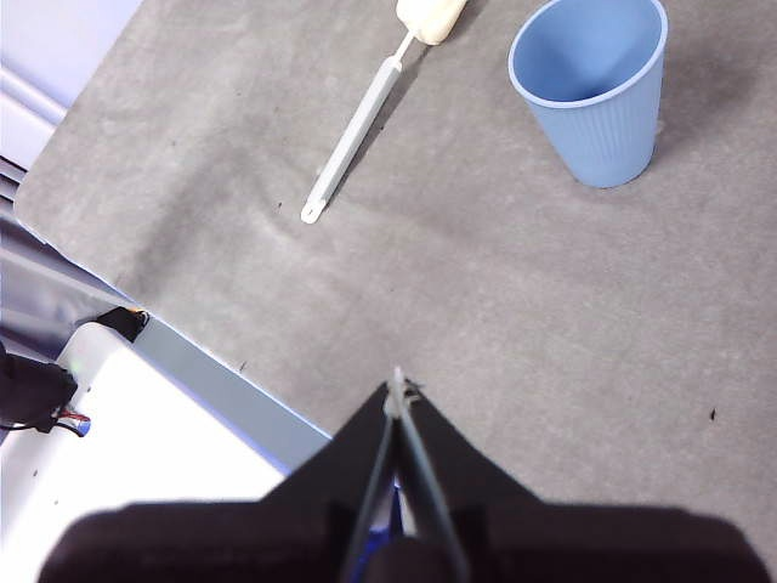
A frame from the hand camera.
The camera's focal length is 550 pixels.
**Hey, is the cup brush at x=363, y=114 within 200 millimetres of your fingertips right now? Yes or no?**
no

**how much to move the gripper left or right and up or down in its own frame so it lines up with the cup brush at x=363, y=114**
left by 31 millimetres, up by 41 millimetres

